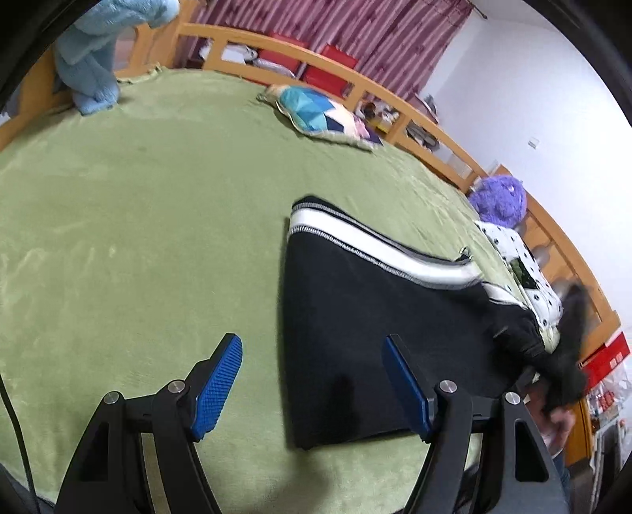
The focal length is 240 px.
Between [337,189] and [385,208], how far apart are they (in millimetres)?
117

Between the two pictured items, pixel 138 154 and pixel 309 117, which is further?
pixel 309 117

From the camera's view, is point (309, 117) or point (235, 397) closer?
point (235, 397)

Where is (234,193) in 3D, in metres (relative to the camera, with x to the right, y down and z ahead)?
(-0.097, -0.103, 0.283)

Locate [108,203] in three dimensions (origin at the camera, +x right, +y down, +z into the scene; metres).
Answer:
(-0.215, -0.076, 0.182)

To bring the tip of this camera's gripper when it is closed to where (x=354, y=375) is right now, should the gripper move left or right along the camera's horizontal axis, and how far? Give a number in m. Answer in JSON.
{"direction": "right", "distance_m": 0.030}

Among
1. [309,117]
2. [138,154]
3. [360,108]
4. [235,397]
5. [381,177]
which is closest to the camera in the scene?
[235,397]

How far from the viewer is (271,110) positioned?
24.81 inches

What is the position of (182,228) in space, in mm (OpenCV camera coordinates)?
(-126, -45, 210)

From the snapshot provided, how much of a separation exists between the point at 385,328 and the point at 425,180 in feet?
3.28

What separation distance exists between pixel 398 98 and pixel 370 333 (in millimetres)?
1167

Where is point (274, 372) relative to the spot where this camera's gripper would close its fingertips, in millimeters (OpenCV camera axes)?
(-27, 37, 37)

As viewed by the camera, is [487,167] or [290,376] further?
[487,167]

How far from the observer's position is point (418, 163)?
1.11 metres

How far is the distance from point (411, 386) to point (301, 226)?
0.20 m

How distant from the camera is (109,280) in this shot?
14.3 cm

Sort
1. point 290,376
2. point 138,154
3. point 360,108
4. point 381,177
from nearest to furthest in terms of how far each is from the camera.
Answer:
1. point 290,376
2. point 138,154
3. point 381,177
4. point 360,108

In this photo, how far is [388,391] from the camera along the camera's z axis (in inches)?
6.08

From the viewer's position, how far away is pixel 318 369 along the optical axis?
159mm

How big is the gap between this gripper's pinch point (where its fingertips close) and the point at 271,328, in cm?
6.8

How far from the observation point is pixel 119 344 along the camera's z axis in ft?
0.40

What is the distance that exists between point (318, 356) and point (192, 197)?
218mm

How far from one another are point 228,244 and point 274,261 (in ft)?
0.16

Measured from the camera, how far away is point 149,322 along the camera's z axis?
0.469 feet

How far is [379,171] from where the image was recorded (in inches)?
25.73

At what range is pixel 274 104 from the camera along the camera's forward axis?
2.085ft

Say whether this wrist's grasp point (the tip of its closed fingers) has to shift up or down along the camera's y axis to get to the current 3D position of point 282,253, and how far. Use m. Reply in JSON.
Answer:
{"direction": "up", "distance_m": 0.057}
